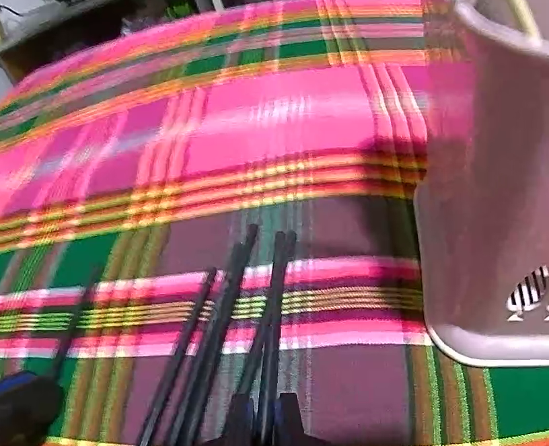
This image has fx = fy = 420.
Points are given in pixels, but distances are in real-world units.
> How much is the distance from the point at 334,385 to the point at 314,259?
approx. 5.5 centimeters
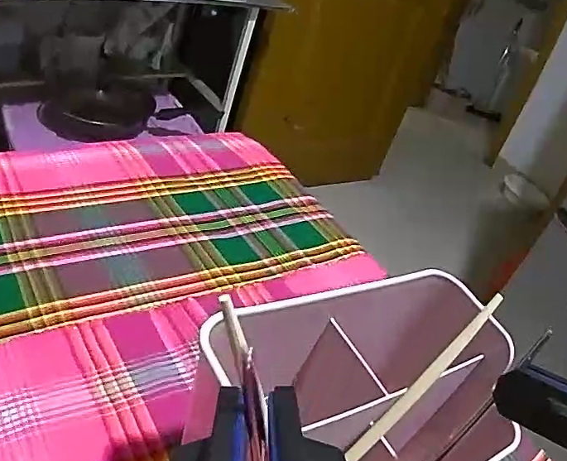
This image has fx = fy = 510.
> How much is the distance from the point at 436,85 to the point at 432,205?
approx. 157.6 centimeters
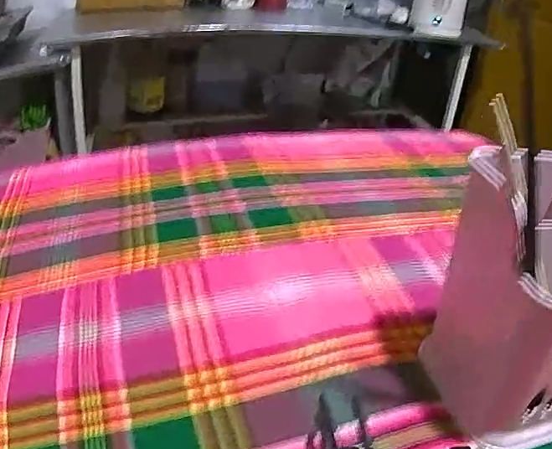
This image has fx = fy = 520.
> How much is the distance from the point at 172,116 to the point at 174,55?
approx. 18.5 centimeters
